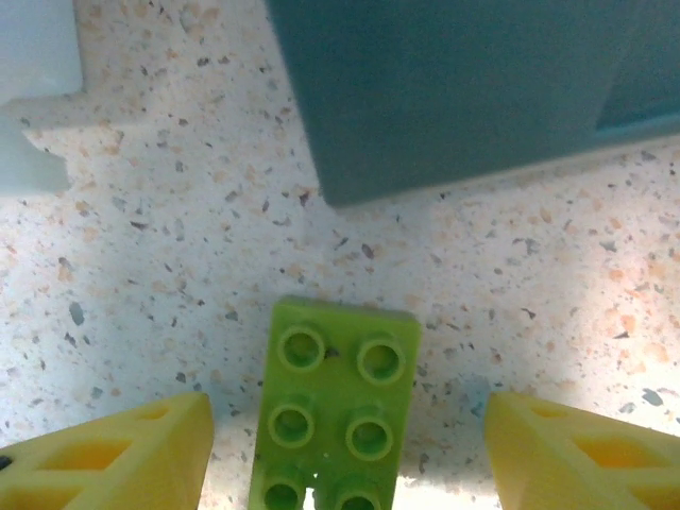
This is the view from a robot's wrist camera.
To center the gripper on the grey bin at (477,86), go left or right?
Looks like right.
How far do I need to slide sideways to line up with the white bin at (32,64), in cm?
Looks like 7.2 centimetres left.
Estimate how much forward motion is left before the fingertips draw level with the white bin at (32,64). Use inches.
The white bin at (32,64) is 1.4 inches ahead.
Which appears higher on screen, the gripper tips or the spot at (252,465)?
In the picture, the gripper tips appear higher than the spot at (252,465).
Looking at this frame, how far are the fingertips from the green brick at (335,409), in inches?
I'd put it at 0.3 inches.
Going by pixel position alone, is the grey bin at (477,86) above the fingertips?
Yes.
